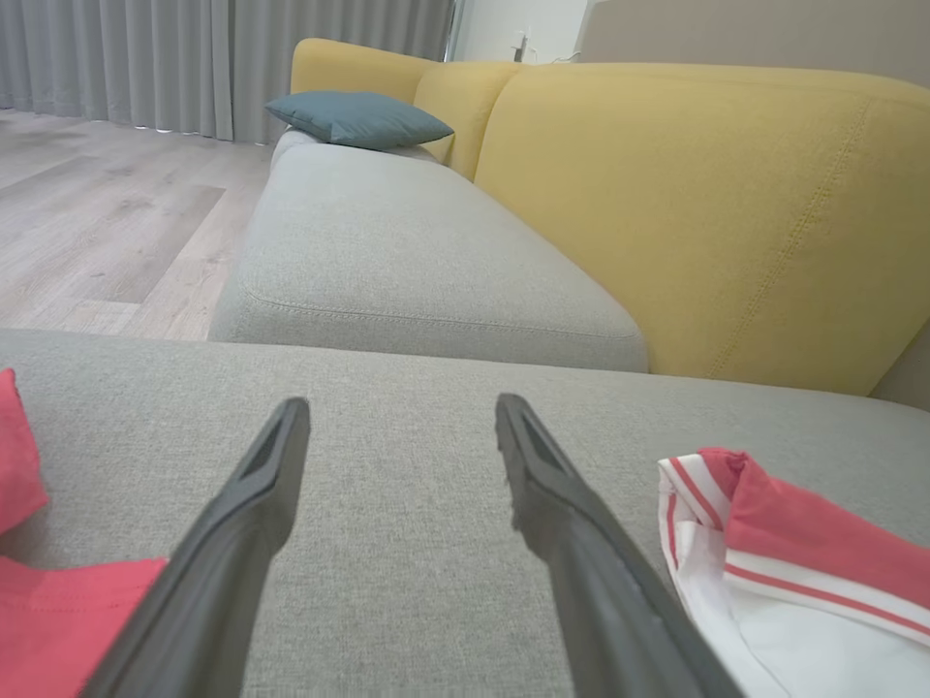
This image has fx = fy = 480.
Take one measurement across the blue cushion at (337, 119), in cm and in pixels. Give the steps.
Physical span ≈ 56.1 cm
Edges: (278, 118), (442, 122)
Span in the image = √((442 − 278)² + (122 − 118)²) = 164 px
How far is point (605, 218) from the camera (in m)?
0.804
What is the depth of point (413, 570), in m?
0.203
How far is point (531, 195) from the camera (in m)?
1.083
